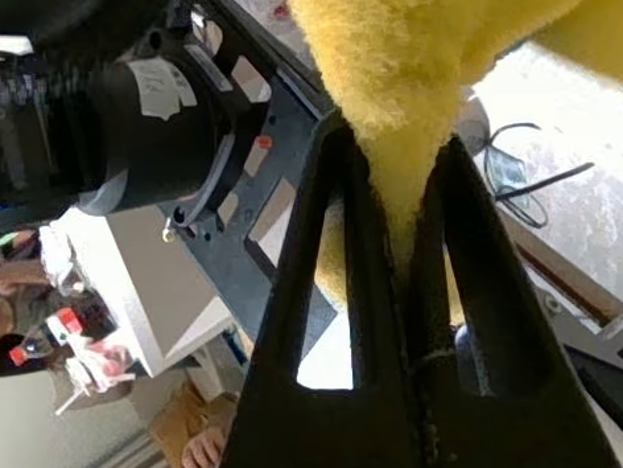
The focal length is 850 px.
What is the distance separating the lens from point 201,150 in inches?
19.05

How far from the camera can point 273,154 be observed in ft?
1.612

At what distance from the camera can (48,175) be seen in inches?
16.62

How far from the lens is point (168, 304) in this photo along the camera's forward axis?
1.620 m

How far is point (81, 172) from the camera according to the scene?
0.443m

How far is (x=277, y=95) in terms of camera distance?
1.575 ft

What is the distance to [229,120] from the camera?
0.486m

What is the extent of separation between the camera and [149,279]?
1.557 m
